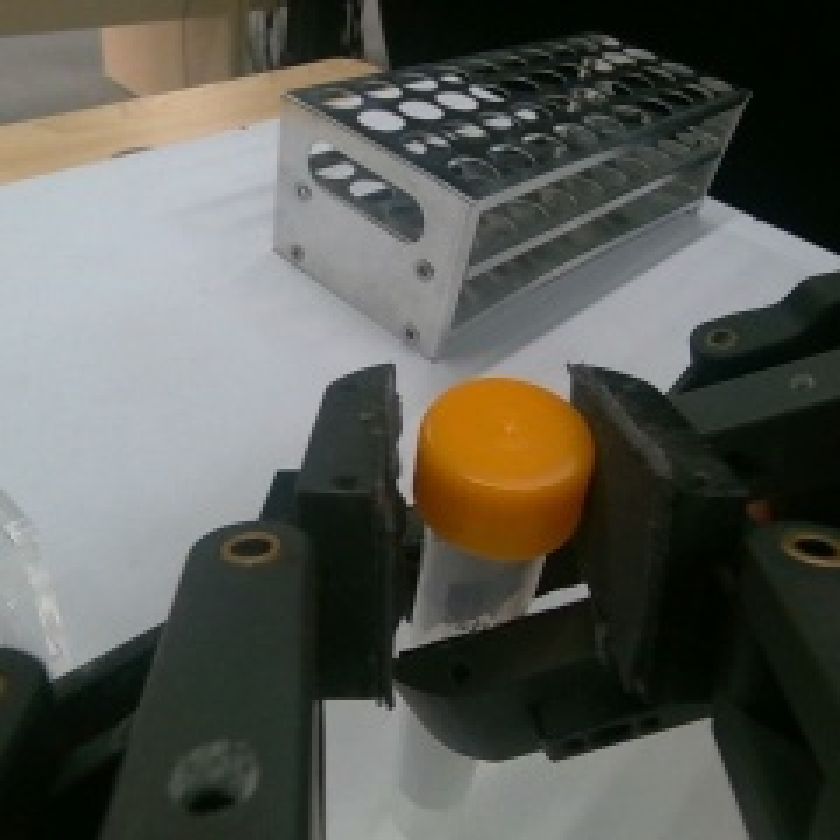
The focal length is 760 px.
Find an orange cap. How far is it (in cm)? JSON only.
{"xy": [505, 453], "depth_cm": 9.4}
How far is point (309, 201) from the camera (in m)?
0.318
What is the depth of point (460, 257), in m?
0.277
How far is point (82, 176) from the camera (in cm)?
37.2
